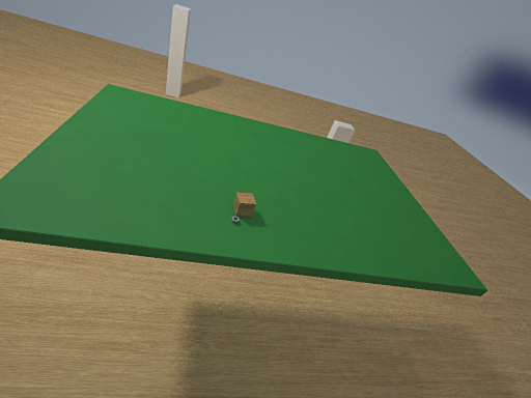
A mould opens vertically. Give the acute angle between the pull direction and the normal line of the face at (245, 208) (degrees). 88
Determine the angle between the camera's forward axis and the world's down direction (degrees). 55
